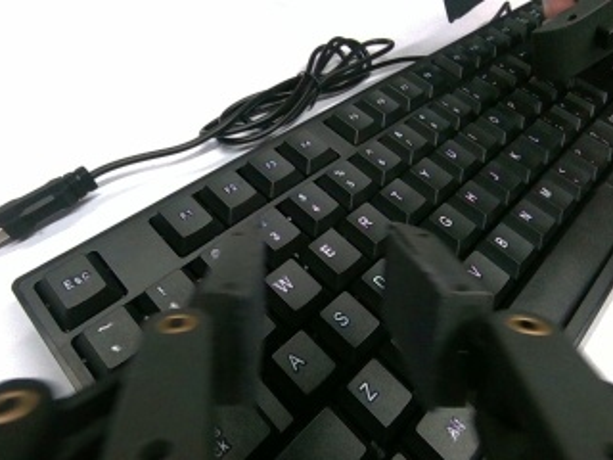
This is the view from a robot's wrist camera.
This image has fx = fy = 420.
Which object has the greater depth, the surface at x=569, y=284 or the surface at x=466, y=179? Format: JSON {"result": "surface at x=466, y=179"}
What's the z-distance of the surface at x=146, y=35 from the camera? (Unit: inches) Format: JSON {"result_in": 9.5}
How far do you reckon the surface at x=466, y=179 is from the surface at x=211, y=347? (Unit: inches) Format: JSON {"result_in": 5.6}
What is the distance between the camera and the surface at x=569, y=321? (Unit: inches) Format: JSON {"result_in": 5.5}
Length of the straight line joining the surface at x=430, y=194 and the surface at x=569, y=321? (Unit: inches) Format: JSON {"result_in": 2.5}
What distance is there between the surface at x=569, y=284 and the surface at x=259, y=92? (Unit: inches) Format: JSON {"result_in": 6.1}
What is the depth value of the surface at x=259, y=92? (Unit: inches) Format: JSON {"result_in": 8.2}
